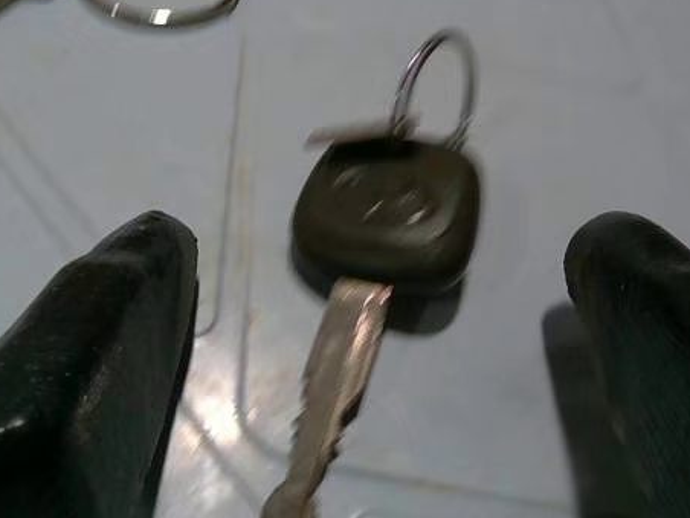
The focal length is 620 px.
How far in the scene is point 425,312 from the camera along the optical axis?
0.117 meters

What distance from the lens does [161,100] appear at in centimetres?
13.5

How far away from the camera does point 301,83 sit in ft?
0.480

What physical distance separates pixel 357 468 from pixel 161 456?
0.098 ft

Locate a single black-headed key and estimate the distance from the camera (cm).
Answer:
(385, 217), 11.1 cm

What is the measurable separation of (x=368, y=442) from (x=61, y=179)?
0.076m

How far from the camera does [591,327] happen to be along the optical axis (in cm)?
9.7

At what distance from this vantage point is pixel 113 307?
0.232ft

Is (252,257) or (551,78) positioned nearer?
(252,257)

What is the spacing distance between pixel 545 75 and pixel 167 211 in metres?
0.108

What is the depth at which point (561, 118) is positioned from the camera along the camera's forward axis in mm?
155

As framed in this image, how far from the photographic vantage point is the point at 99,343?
0.066 m

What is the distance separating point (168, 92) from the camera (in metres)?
0.137

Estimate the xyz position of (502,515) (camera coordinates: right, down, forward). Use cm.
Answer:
(2.4, 4.0, 9.9)

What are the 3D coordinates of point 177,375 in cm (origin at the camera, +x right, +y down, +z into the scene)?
(-2.7, 1.9, 10.2)

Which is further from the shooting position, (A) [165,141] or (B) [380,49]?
(B) [380,49]

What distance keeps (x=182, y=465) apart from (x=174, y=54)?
0.312 ft
